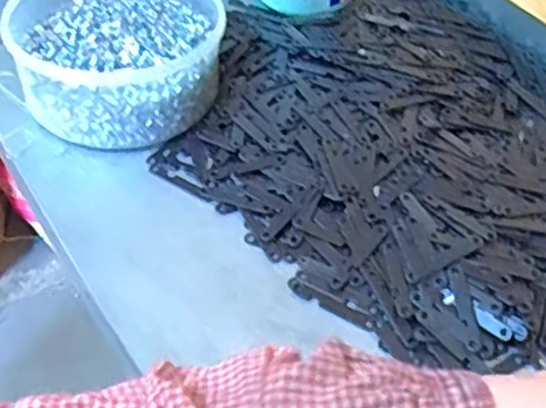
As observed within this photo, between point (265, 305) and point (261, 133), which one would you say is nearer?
point (265, 305)

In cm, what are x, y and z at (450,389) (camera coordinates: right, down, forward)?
(7.0, 7.4, 28.9)

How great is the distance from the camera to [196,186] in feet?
1.565

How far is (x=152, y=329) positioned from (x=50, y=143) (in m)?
0.176

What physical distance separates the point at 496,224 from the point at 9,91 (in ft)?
1.196

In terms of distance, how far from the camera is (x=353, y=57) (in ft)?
1.826

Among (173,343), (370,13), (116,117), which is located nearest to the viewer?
(173,343)

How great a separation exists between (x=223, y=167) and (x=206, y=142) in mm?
29

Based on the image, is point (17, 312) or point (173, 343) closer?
point (173, 343)

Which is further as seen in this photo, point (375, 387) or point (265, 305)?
point (265, 305)

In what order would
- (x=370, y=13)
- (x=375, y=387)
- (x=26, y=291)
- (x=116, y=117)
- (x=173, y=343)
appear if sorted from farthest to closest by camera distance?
(x=26, y=291), (x=370, y=13), (x=116, y=117), (x=173, y=343), (x=375, y=387)

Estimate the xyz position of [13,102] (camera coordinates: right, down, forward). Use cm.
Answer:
(-19.3, -7.6, 53.3)

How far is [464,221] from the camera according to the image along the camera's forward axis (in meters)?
0.439

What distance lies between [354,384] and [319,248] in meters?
0.161

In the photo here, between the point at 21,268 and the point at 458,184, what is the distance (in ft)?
3.945

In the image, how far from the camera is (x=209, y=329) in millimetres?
401

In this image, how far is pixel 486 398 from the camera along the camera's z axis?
11.25 inches

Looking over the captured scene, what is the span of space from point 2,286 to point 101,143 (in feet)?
3.504

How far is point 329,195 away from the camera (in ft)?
1.504

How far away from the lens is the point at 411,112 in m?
0.514

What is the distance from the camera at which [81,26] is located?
1.712 feet

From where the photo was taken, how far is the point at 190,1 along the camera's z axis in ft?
1.814

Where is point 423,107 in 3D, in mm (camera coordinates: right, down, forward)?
(109, -70, 519)
